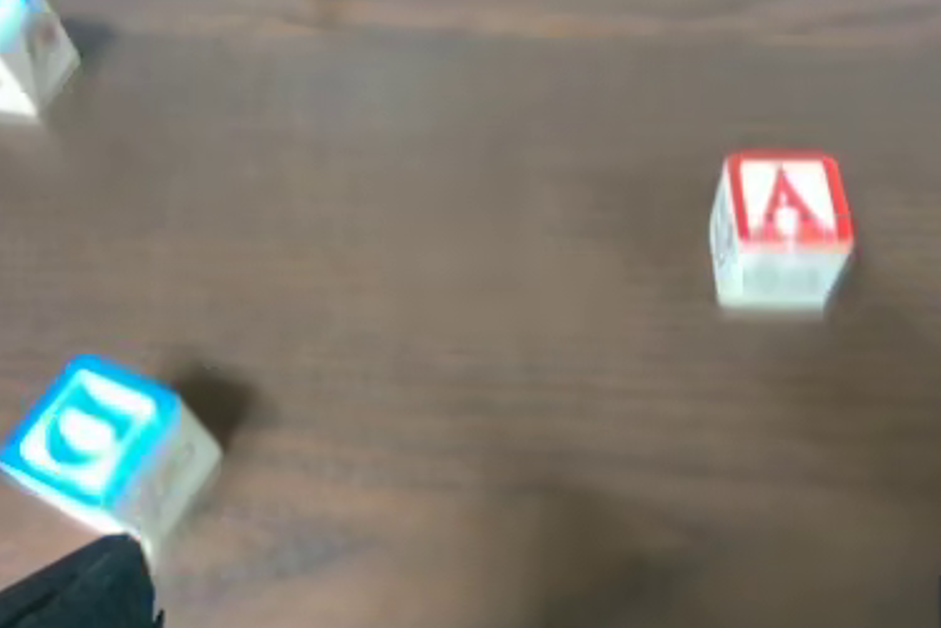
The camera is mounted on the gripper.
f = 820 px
What's the depth to the blue-faced block @ column 104, row 450? Reply in plain English.
The blue-faced block @ column 104, row 450 appears at a camera distance of 17.6cm.
Judging by the image, how wide do you think the blue-faced block @ column 104, row 450 is? Reply in plain English.
The width of the blue-faced block @ column 104, row 450 is 4.1cm.
